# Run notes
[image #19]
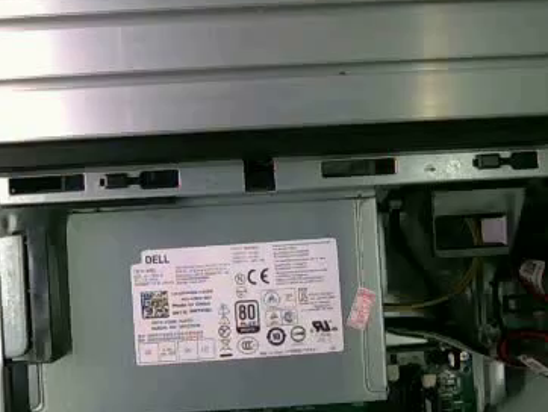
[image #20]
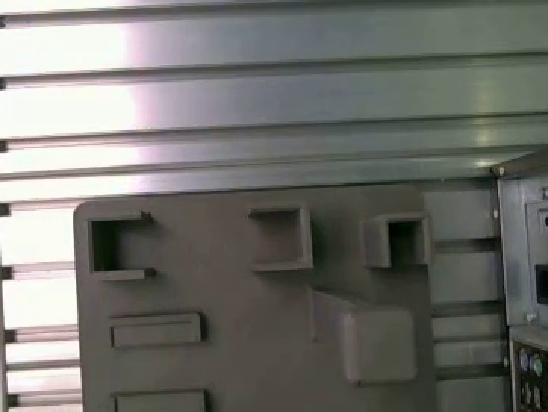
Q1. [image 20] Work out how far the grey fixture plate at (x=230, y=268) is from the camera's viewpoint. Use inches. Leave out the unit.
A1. 14.4

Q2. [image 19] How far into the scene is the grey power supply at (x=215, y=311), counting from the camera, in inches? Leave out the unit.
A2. 8.7

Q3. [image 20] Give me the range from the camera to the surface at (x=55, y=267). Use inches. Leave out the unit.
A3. 14.3

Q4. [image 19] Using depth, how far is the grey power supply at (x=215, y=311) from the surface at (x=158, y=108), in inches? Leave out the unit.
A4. 7.7

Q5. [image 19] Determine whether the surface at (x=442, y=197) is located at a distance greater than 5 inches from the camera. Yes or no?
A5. Yes

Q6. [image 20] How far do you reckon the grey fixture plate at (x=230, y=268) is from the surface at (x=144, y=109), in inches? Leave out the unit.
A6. 4.5

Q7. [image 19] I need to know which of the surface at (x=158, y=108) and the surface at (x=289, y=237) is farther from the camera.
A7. surface at (x=158, y=108)

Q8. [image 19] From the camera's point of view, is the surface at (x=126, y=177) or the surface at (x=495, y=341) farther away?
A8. surface at (x=495, y=341)

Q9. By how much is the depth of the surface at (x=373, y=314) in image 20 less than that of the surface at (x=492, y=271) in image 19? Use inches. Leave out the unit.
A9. 5.7

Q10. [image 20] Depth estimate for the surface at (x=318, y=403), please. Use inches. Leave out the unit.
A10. 14.4

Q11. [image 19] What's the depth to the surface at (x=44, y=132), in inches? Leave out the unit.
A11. 14.6

